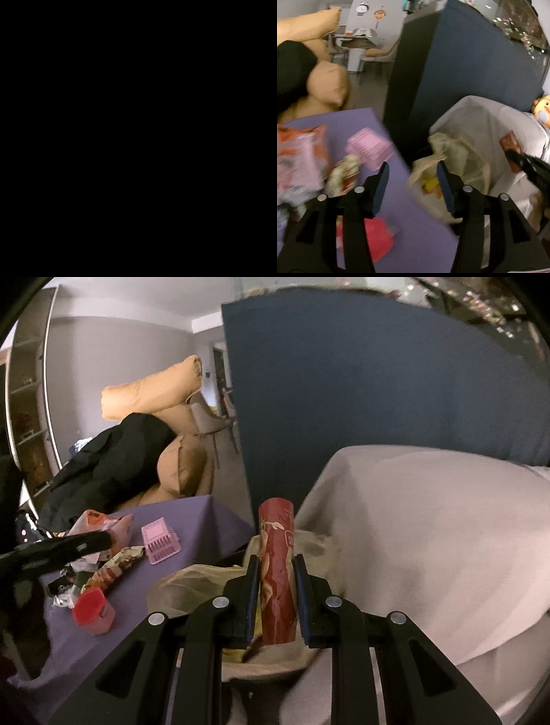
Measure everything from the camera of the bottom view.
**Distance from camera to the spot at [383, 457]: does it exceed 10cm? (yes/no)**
Yes

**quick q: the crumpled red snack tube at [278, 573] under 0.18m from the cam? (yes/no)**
Yes

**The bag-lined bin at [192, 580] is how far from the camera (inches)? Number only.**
10.3

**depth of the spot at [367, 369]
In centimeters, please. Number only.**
24.9

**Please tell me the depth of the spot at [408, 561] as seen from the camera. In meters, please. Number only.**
0.104

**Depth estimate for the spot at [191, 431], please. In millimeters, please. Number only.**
902

